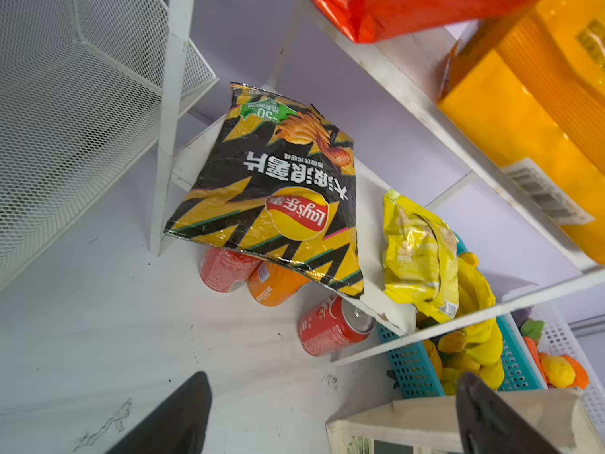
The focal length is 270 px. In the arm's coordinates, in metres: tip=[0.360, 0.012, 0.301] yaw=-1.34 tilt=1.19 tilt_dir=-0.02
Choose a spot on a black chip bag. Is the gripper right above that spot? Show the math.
Black chip bag: pixel (270, 200)
Going straight down, the gripper lands at: (194, 435)
Gap right in the picture: about -0.014 m, after correcting for the viewing angle (in raw pixels, the point is right of the landing spot)
Gap up in the picture: about 0.147 m
Picture right, in the arm's axes = (cos(yaw), sin(yaw)) = (cos(-1.34), sin(-1.34)) = (0.229, -0.973)
Picture up, in the arm's axes = (-sin(yaw), cos(yaw)) = (0.973, 0.229)
Move = gap right * picture right + gap up * picture up = -0.014 * (0.229, -0.973) + 0.147 * (0.973, 0.229) = (0.140, 0.047) m
Target = tip + move = (0.360, 0.012) + (0.140, 0.047) = (0.500, 0.059) m
Length of the move = sqrt(0.140^2 + 0.047^2) = 0.148 m
Lined up (within 0.02 m)? 0.148 >= 0.02, so no
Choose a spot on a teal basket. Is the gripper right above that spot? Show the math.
Teal basket: pixel (411, 365)
Going straight down, the gripper lands at: (194, 435)
Gap right in the picture: about 0.264 m
Gap up in the picture: about 0.080 m
Picture right, in the arm's axes = (cos(yaw), sin(yaw)) = (cos(-1.34), sin(-1.34)) = (0.229, -0.973)
Picture up, in the arm's axes = (-sin(yaw), cos(yaw)) = (0.973, 0.229)
Move = gap right * picture right + gap up * picture up = 0.264 * (0.229, -0.973) + 0.080 * (0.973, 0.229) = (0.138, -0.239) m
Target = tip + move = (0.360, 0.012) + (0.138, -0.239) = (0.498, -0.227) m
Length of the move = sqrt(0.138^2 + (-0.239)^2) = 0.276 m
Lined up (within 0.02 m)? 0.276 >= 0.02, so no
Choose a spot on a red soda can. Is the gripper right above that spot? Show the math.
Red soda can: pixel (337, 325)
Going straight down, the gripper lands at: (194, 435)
Gap right in the picture: about 0.112 m
Gap up in the picture: about 0.097 m
Picture right, in the arm's axes = (cos(yaw), sin(yaw)) = (cos(-1.34), sin(-1.34)) = (0.229, -0.973)
Picture up, in the arm's axes = (-sin(yaw), cos(yaw)) = (0.973, 0.229)
Move = gap right * picture right + gap up * picture up = 0.112 * (0.229, -0.973) + 0.097 * (0.973, 0.229) = (0.120, -0.087) m
Target = tip + move = (0.360, 0.012) + (0.120, -0.087) = (0.480, -0.075) m
Length of the move = sqrt(0.120^2 + (-0.087)^2) = 0.148 m
Lined up (within 0.02 m)? 0.148 >= 0.02, so no
